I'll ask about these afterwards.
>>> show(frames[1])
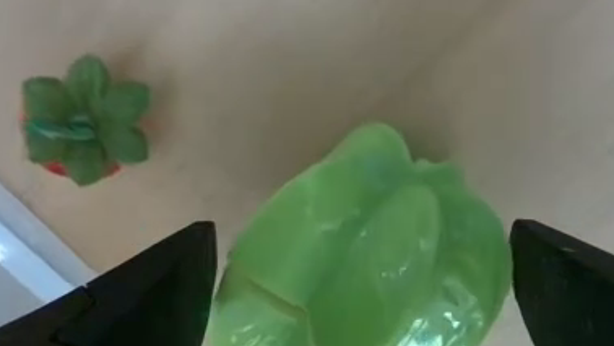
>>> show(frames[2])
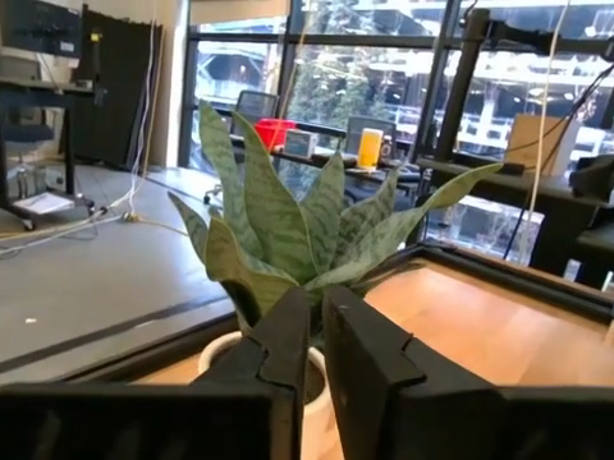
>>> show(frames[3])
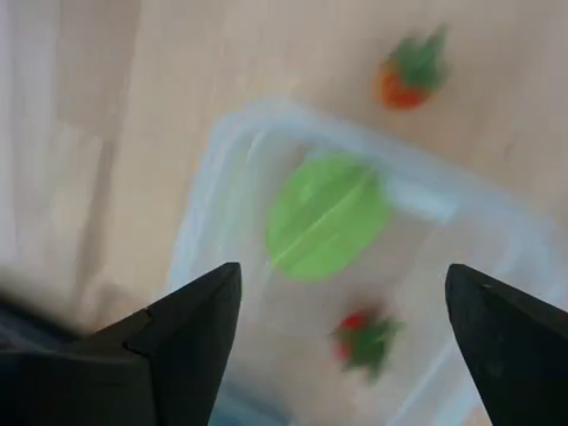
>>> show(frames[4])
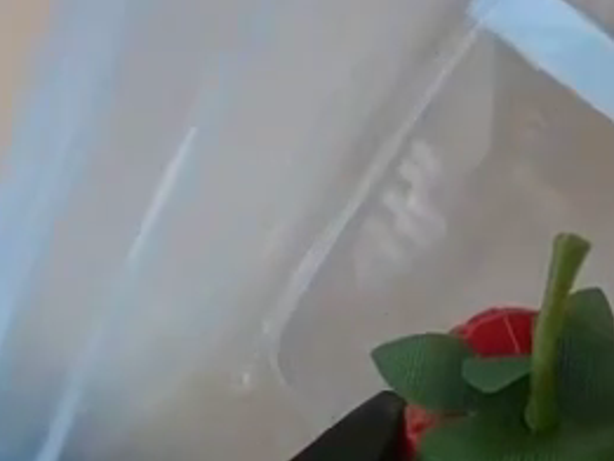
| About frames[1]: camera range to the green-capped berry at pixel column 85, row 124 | 4.7 in |
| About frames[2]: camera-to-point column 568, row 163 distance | 49.0 in |
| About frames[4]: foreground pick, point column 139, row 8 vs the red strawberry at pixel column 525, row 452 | the red strawberry at pixel column 525, row 452 |
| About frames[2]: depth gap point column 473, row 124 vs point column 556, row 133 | 80.0 in |
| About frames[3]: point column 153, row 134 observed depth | 9.6 in |
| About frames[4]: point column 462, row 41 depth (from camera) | 6.2 in |
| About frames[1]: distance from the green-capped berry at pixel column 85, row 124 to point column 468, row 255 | 3.4 in |
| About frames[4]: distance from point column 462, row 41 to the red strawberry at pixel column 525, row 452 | 4.0 in |
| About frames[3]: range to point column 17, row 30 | 9.7 in |
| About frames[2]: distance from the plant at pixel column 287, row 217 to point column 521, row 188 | 37.9 in |
